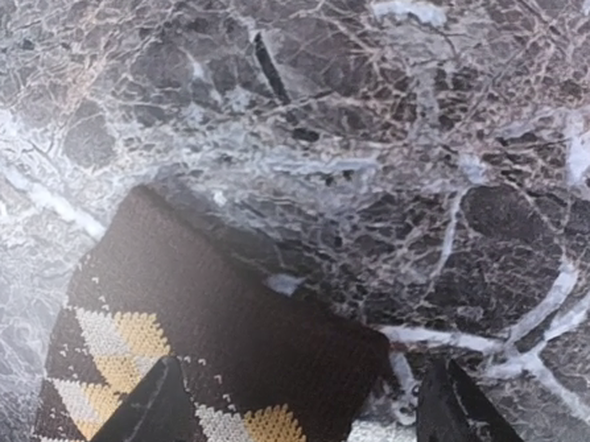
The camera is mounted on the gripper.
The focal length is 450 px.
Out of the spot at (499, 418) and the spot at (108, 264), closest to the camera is the spot at (499, 418).
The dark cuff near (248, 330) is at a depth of 10cm.
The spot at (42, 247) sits 11cm from the camera.
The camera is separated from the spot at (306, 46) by 9cm.
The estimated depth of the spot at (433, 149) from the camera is 9cm.
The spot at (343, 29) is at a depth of 9cm.
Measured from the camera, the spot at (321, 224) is 10cm away.
